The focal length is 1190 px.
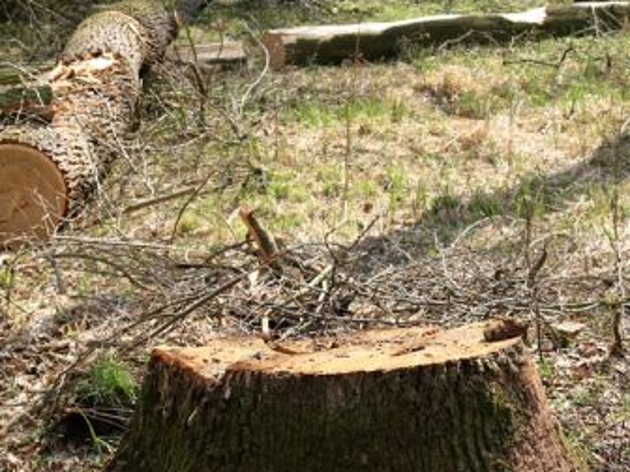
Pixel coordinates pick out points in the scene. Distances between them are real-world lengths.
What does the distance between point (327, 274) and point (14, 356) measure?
1.63 metres

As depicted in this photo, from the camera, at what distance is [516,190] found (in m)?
8.19

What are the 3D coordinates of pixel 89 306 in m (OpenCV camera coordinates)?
(-1.19, 0.37, 6.37)

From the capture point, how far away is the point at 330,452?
368cm

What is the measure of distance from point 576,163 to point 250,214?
12.9 ft

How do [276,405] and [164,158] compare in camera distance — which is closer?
[276,405]

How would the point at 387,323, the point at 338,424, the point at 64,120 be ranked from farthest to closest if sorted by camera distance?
the point at 64,120, the point at 387,323, the point at 338,424

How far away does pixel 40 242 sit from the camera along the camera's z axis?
21.4ft

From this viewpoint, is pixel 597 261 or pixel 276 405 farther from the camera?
pixel 597 261

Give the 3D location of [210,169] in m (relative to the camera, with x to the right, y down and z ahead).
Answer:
(-0.77, -0.49, 8.84)

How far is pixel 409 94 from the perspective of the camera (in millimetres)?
11069

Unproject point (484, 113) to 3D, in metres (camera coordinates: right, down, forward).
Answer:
(1.49, -1.08, 10.35)

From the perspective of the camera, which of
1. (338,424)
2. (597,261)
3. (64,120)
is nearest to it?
(338,424)

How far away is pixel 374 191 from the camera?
8298 millimetres

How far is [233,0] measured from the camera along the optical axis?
1764 cm

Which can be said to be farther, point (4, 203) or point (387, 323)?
point (4, 203)

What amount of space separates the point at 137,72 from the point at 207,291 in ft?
15.9

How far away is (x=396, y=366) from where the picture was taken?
144 inches

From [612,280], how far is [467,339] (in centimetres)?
267

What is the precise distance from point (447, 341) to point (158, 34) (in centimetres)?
775

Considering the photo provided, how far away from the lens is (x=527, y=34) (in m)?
13.6

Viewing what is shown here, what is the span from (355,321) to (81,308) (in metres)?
1.78

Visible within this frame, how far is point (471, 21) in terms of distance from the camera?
13270 mm
